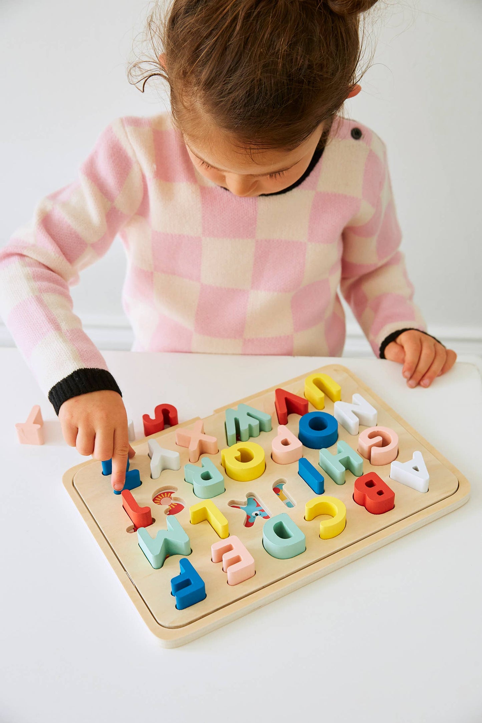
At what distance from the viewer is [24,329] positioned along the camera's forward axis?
0.67m

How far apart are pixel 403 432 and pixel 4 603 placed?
15.1 inches

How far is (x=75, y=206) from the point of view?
0.73 metres

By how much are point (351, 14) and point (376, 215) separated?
1.08 feet

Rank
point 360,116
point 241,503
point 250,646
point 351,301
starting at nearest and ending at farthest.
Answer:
point 250,646 < point 241,503 < point 351,301 < point 360,116

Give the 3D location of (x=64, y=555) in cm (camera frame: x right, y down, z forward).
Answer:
(-14, 16, 52)

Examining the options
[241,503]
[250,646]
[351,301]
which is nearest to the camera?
[250,646]

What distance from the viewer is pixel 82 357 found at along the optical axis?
642 mm

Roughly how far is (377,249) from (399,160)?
0.46 meters

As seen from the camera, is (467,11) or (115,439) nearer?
(115,439)

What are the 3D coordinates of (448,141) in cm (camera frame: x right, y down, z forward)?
(39, -42, 119)

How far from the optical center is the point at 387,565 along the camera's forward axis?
1.67ft

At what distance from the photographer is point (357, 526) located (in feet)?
1.73

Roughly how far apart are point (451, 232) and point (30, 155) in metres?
0.87

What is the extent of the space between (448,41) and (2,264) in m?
0.83

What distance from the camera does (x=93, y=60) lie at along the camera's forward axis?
1.10 m

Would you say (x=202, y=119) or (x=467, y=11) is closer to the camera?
(x=202, y=119)

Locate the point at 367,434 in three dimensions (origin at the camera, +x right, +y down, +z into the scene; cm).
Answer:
(12, 7, 60)

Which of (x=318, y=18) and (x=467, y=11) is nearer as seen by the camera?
(x=318, y=18)

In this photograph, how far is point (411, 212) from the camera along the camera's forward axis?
52.0 inches

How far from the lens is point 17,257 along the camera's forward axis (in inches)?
28.1

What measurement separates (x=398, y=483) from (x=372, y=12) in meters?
0.45

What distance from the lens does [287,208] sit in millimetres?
781
